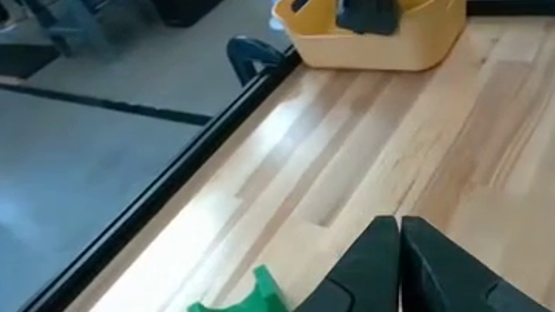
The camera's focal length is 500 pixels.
### how far between the spot at pixel x=240, y=3 and the spot at pixel x=90, y=138
(Unit: meters)
About 1.35 m, straight-line.

### how far between the spot at pixel x=486, y=84 and the spot at pixel x=116, y=196
(Unit: meters)
About 1.96 m, straight-line.

### how far between the spot at pixel x=204, y=139 and the spot at pixel x=102, y=161
(Unit: meters)
About 2.07 m, straight-line.

### which is deeper the spot at pixel x=36, y=186 or the spot at pixel x=240, y=3
I'd go with the spot at pixel x=240, y=3.

### Okay, the spot at pixel x=116, y=196 versus the spot at pixel x=486, y=84: which one's closer to the camera?
The spot at pixel x=486, y=84.

